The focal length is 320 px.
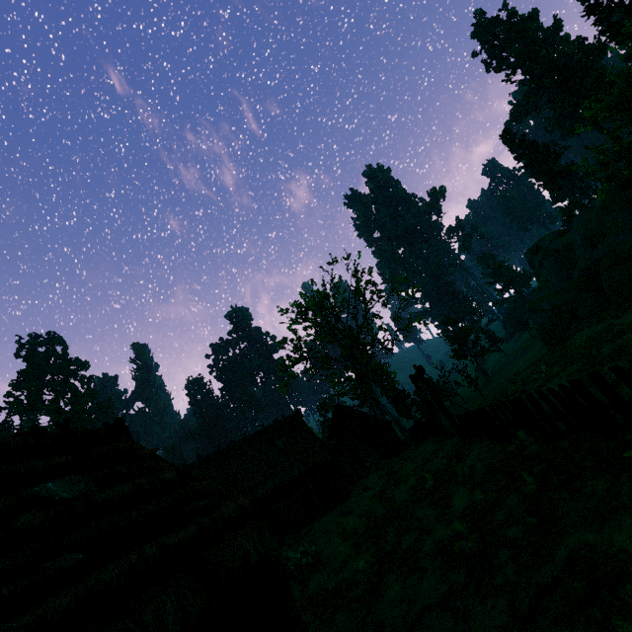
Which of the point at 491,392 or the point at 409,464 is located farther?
the point at 491,392

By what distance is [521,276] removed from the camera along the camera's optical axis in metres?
64.7

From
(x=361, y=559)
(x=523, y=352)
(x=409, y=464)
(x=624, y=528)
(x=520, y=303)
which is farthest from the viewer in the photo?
(x=520, y=303)

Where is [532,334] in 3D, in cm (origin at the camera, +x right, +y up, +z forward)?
(3359, -283, 4897)

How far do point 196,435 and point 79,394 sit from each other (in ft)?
87.3

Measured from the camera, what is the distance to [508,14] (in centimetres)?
5503

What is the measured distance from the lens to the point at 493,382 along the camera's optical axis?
4462 centimetres

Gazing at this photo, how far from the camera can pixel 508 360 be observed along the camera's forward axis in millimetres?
47062

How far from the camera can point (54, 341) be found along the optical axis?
7112cm

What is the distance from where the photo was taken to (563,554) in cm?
525

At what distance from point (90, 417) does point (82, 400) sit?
8848 millimetres

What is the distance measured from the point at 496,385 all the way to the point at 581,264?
15741mm

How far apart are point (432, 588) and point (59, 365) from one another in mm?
81074

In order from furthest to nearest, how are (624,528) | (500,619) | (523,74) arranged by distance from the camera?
(523,74) → (500,619) → (624,528)

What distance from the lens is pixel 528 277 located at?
63219mm

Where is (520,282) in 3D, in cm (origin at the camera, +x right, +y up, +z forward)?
(4191, 677, 6462)

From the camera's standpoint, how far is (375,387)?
25.4 m

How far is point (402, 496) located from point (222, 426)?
2865 inches

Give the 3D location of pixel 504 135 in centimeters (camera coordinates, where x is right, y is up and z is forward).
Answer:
(2837, 2718, 4766)

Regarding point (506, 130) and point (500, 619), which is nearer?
point (500, 619)

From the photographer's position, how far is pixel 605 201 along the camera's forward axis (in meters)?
34.6

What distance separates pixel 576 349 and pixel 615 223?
69.4ft

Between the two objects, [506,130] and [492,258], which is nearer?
[506,130]
